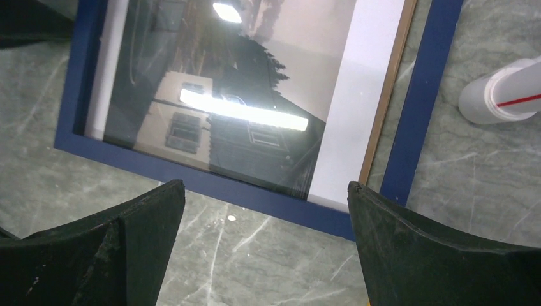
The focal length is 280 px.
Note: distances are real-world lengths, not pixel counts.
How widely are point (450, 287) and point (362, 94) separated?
19.4 cm

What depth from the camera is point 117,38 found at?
287 mm

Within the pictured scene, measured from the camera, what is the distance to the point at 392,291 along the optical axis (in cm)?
9.1

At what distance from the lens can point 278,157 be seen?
25.3 centimetres

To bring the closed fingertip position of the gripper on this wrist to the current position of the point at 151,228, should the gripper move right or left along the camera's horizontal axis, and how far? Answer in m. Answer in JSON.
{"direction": "left", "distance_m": 0.043}

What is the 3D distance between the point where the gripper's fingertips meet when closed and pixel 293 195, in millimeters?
104

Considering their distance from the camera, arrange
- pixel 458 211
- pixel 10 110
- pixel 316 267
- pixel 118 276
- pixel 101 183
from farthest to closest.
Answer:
pixel 10 110 > pixel 101 183 > pixel 316 267 > pixel 458 211 > pixel 118 276

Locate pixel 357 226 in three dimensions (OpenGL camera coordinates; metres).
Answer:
(0.039, -0.035, -0.130)

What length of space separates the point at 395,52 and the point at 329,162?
0.348ft

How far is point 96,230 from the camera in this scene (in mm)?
78

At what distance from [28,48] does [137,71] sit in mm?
153

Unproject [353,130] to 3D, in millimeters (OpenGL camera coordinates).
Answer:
(67, 18, -237)

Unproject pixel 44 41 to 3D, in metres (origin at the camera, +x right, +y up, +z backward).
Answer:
(-0.244, 0.117, -0.289)

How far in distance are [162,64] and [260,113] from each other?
11.3cm

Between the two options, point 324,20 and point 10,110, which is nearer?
point 324,20

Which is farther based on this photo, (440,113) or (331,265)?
(331,265)

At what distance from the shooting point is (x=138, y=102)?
283mm

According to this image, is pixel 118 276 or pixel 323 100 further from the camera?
pixel 323 100

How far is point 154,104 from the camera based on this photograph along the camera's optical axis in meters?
0.28

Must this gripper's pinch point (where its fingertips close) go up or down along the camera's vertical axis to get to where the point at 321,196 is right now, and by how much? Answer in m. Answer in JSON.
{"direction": "down", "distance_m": 0.020}

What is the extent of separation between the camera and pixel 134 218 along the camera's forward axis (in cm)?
9.6

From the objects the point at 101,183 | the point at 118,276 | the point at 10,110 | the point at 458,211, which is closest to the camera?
the point at 118,276

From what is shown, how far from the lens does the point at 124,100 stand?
0.29m

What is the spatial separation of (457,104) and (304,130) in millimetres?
124

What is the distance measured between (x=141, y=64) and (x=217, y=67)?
84 mm

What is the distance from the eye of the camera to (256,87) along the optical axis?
25.5 cm

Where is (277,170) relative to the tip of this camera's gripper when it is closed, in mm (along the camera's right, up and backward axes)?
(7, 2, -104)
